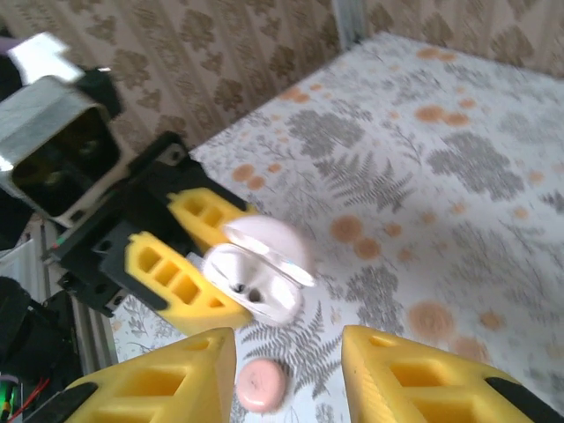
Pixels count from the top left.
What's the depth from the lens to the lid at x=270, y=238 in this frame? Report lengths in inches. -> About 5.8 inches from the camera.
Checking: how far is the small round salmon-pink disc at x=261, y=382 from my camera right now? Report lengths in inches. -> The small round salmon-pink disc at x=261, y=382 sits about 12.9 inches away.
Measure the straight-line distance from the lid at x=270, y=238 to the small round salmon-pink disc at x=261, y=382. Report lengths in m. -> I'd say 0.237 metres.
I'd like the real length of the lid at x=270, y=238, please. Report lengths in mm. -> About 39 millimetres, I think.
